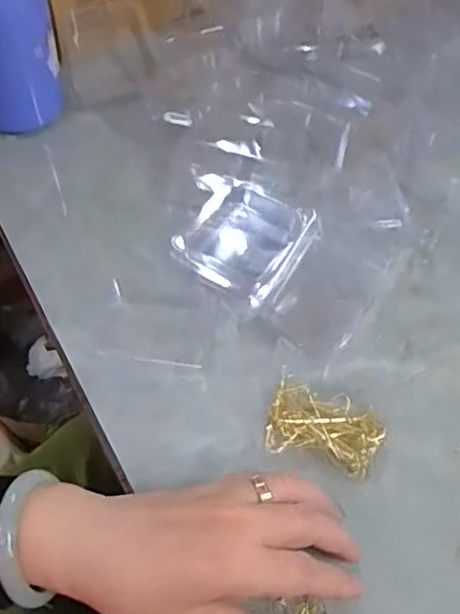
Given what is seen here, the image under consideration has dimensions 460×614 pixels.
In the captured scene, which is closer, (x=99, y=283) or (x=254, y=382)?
(x=254, y=382)

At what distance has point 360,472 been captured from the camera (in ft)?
1.250

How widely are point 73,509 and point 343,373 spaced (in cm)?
20.0

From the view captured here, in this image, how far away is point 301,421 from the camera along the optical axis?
1.292 ft

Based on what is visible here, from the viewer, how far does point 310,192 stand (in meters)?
0.497

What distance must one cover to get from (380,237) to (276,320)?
10.6cm

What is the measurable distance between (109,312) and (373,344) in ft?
0.599

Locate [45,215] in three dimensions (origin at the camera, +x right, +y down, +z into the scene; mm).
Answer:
(-143, -70, 491)

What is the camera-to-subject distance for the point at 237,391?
411 mm

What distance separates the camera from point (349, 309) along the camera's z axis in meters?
0.448

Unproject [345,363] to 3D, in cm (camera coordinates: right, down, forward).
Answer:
(7.6, 3.8, 42.7)

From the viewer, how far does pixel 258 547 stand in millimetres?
302

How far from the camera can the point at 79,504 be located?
307 millimetres

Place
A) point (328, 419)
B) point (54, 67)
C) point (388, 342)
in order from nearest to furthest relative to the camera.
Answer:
point (328, 419) → point (388, 342) → point (54, 67)

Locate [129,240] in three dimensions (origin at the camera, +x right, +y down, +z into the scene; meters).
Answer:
(-0.076, -0.050, 0.481)

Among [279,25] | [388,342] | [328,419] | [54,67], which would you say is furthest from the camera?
[279,25]

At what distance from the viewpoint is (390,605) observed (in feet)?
1.136

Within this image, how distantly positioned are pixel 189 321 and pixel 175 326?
1.1cm

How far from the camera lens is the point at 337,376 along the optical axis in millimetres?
422

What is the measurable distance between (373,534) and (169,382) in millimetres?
155

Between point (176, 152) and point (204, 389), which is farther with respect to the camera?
point (176, 152)

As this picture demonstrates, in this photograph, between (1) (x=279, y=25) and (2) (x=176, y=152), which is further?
(1) (x=279, y=25)

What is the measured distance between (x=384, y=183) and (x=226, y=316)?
6.53 inches
